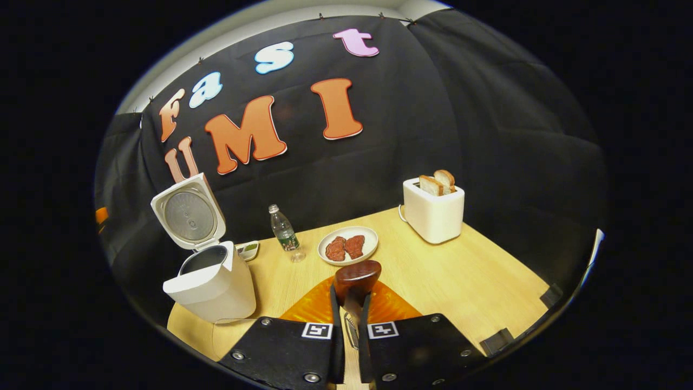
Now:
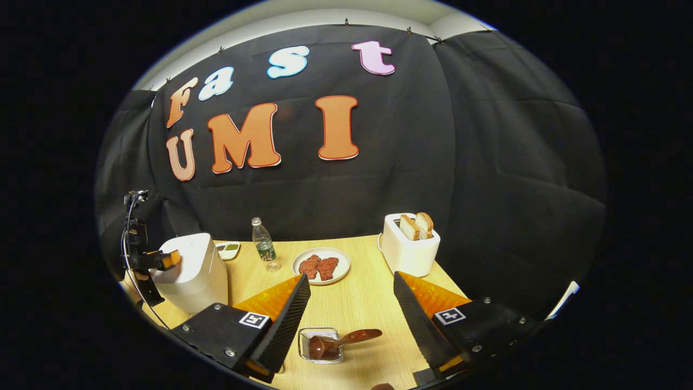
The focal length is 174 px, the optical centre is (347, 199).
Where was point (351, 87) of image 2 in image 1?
[342, 70]
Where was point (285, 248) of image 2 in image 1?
[306, 236]
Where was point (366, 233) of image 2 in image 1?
[386, 207]
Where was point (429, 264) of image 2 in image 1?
[459, 223]
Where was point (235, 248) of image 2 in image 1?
[255, 247]
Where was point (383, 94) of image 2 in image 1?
[373, 73]
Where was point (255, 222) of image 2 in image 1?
[273, 209]
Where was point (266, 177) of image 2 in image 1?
[275, 168]
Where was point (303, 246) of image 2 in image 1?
[325, 230]
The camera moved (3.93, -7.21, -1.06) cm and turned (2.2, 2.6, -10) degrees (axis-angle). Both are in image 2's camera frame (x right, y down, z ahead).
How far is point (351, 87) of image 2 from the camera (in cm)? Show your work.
In image 1: (342, 70)
Lens distortion: too large to triangulate
Depth by eye ≈ 57.5 cm
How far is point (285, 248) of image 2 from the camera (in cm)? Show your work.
In image 1: (306, 236)
Lens distortion: too large to triangulate
Depth by eye ≈ 70.6 cm
